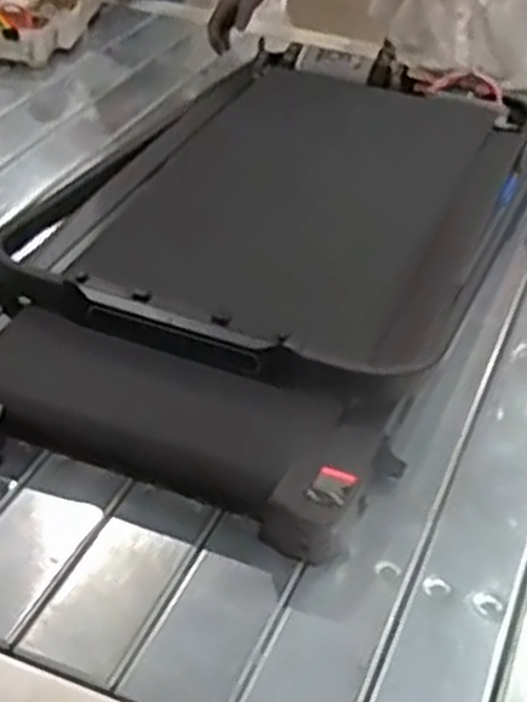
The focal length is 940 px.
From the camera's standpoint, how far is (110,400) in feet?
3.471

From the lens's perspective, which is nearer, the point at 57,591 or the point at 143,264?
the point at 57,591

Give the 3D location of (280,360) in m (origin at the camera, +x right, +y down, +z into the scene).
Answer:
(0.018, 0.012, 1.011)

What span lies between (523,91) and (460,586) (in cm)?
137.5

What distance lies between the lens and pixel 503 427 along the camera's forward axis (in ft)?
3.626

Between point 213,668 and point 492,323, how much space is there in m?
0.681

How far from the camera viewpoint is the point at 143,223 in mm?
1308

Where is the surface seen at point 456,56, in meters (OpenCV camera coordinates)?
(0.383, -0.576, 1.991)

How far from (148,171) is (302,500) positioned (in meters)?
0.689

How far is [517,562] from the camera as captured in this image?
92.7cm

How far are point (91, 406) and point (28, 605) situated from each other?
0.907 feet

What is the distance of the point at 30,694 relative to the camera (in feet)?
2.418

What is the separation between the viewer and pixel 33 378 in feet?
3.483

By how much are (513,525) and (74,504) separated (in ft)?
1.501

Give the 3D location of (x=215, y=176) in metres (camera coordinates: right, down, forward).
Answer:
(-0.070, -0.244, 1.396)

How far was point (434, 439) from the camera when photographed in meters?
1.083

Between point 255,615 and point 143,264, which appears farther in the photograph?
point 143,264

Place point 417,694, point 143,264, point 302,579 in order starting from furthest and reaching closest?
point 143,264, point 302,579, point 417,694

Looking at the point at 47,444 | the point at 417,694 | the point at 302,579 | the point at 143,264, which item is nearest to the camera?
the point at 417,694

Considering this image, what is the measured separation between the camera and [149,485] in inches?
38.45

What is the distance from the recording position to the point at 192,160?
4.732ft

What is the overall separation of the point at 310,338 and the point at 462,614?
1.093 ft

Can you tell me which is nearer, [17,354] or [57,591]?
[57,591]
